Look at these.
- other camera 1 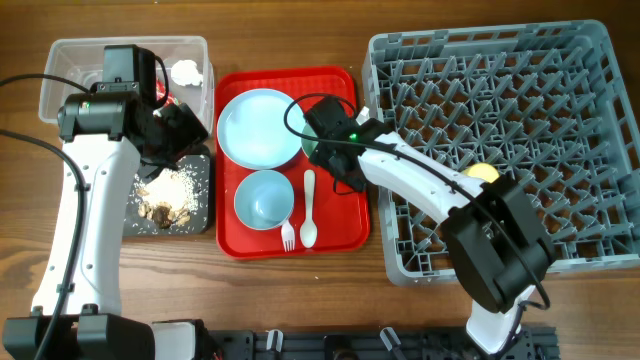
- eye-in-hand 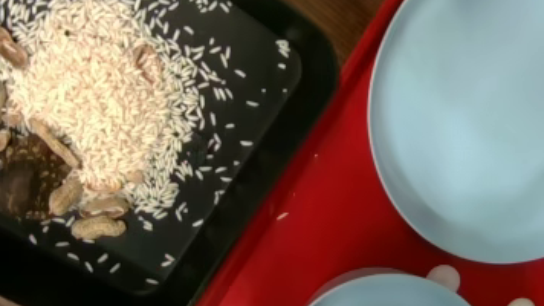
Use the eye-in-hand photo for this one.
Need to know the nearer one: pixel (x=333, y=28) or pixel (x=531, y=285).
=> pixel (x=333, y=28)
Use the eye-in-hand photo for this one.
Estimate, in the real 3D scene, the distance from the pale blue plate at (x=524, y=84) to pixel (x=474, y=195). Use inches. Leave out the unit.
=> 2.8
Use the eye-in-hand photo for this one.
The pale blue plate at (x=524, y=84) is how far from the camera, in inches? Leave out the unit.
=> 11.1
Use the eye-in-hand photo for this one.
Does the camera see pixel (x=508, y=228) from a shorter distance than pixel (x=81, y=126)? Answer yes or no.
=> No
